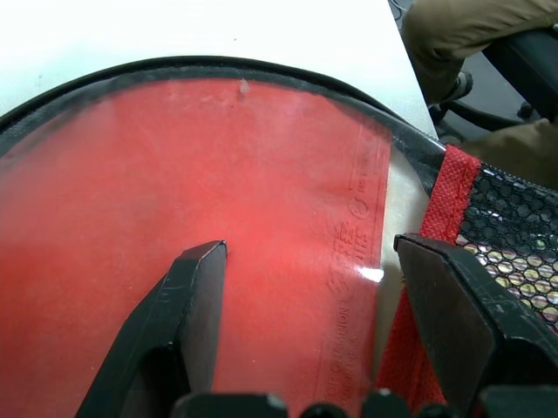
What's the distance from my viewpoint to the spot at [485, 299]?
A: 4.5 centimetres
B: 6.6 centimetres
B
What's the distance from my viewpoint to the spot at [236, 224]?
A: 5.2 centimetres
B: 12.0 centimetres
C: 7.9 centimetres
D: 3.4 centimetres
B
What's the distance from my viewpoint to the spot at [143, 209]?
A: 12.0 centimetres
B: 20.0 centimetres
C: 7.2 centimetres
A
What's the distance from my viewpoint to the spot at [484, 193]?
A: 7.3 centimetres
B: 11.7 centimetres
B
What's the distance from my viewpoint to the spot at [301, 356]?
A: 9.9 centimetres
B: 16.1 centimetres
A
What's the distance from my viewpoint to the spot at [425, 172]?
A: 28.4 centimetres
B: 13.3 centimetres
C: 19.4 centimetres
B
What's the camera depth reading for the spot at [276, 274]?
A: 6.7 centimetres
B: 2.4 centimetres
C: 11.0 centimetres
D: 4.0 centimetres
C
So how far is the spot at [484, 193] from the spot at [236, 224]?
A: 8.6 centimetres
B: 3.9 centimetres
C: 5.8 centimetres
A
